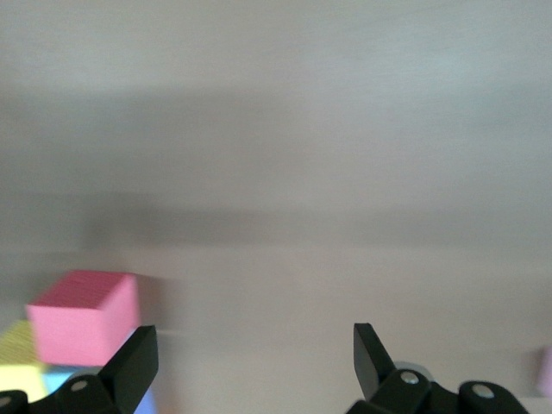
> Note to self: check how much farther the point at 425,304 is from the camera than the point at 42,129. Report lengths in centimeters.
Relative to the point at 42,129, the point at 425,304 is further back by 4.8 centimetres.
